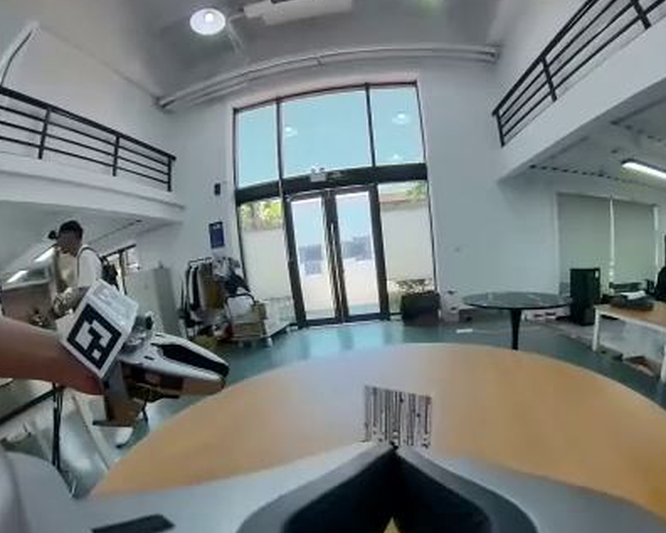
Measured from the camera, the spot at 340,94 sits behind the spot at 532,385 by 153.8 in.
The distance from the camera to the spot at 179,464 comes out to 12.4 in.
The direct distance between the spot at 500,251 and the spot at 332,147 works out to 126.1 in.
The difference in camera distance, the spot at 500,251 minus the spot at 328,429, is 122.9 in.
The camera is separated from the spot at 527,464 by 7.0 in.
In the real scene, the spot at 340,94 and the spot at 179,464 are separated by 201.0 in, point to point.
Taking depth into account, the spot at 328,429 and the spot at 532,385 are 14.9 in apart.
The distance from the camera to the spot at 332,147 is 167.6 in.
